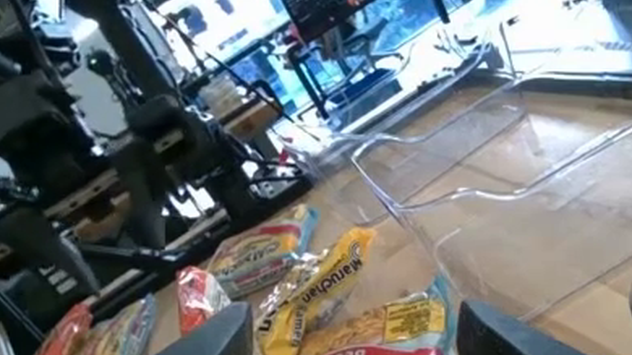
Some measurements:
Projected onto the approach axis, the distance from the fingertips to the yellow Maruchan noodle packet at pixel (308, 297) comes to 0.238 meters.
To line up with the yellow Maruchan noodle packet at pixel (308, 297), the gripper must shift left.
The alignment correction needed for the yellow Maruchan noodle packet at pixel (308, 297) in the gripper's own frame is 0.017 meters to the left and 0.111 meters down.
